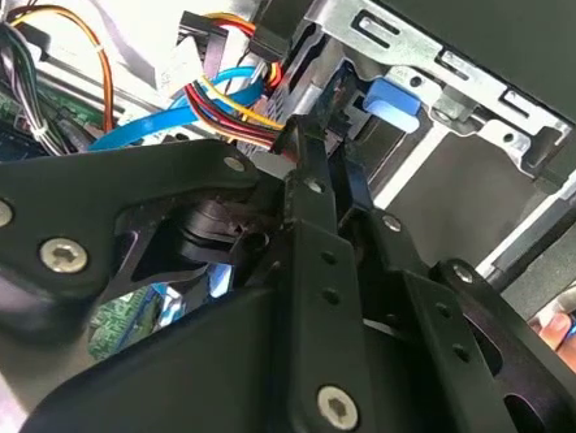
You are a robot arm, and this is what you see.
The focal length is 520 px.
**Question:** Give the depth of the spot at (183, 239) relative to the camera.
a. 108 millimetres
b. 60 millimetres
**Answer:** a

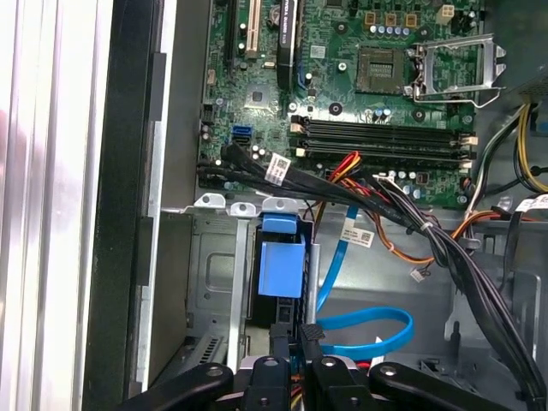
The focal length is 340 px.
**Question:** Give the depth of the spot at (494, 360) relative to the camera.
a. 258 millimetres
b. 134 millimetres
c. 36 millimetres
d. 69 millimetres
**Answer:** a

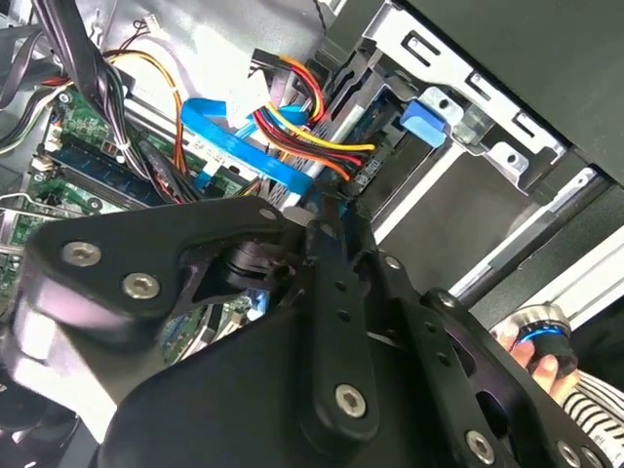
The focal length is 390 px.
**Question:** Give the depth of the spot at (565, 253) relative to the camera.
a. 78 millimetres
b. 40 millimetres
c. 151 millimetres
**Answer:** c

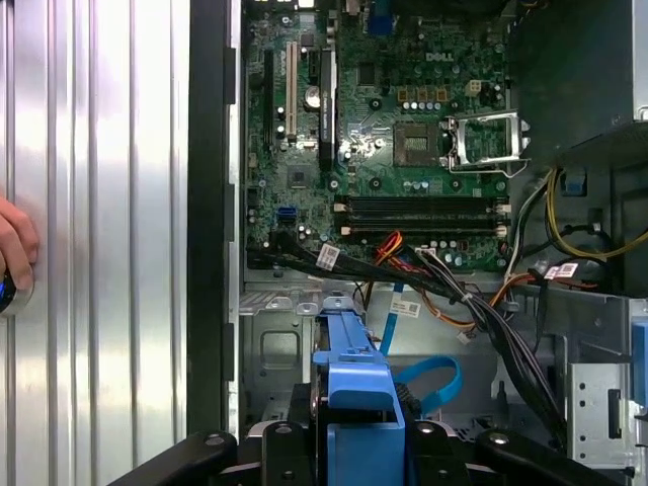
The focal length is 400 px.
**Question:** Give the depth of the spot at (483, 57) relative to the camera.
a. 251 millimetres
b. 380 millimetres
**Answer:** b

